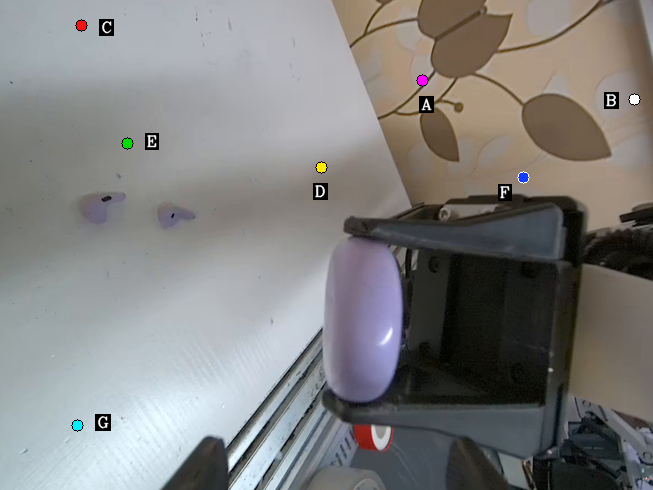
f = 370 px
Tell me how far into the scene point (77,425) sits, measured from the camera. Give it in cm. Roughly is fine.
About 23 centimetres from the camera.
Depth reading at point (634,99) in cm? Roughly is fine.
54 centimetres, roughly.
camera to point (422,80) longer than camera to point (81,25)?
Yep
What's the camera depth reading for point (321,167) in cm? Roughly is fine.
That's 50 centimetres.
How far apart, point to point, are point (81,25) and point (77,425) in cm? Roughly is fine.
27 centimetres
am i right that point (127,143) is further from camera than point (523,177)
Nope
